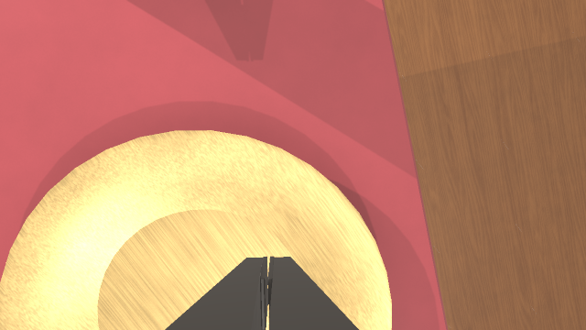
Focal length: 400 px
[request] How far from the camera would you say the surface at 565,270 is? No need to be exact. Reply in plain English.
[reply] The surface at 565,270 appears at a camera distance of 1.20 m.
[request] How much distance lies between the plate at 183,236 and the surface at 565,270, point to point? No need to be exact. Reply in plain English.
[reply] The estimated distance from the surface at 565,270 to the plate at 183,236 is 1.32 m.
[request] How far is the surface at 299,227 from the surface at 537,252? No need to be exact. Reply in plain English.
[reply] The segment joining the surface at 299,227 and the surface at 537,252 has a length of 1.20 m.
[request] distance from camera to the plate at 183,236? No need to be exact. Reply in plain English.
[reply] Relative to the camera, the plate at 183,236 sits at a depth of 0.26 m.
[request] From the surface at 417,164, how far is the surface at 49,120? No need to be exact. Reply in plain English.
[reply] The surface at 417,164 and the surface at 49,120 sit about 1.03 m from each other.
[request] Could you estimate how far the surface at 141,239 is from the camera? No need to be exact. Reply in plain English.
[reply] Looking through the camera, the surface at 141,239 is about 0.26 m away.
